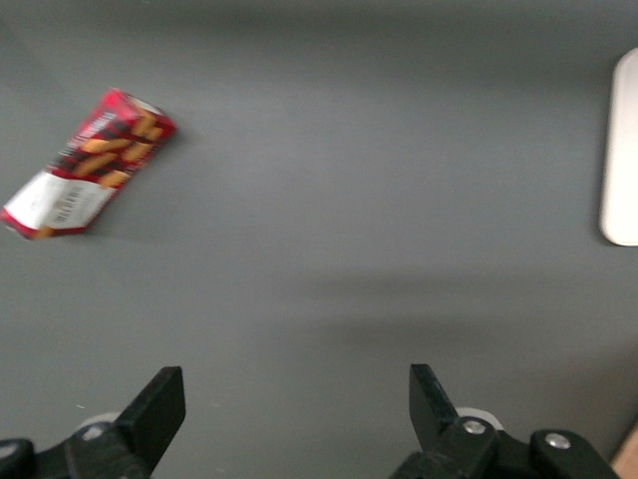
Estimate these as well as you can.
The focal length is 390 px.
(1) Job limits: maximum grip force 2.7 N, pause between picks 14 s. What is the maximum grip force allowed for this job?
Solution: The maximum grip force is 2.7 N.
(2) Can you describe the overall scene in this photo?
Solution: A camera looks down past two black gripper fingers at a mostly empty work area. A packaged item with pictures of brown, oblong food lies at the upper left, and part of a pale, rounded object shows at the right edge. A bit of something tan or orange-brown is visible in the bottom right corner.
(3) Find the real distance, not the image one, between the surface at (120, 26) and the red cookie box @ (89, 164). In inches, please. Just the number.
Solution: 8.0
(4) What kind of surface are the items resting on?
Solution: They are on a plain, smooth grey surface.
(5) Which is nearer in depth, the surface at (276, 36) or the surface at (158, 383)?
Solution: surface at (158, 383)
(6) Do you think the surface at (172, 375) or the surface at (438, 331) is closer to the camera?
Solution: surface at (172, 375)
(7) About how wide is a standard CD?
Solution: A standard CD is 12 centimetres in diameter.
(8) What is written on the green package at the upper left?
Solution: The package is red, not green.
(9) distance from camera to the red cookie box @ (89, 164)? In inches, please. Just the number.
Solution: 18.5
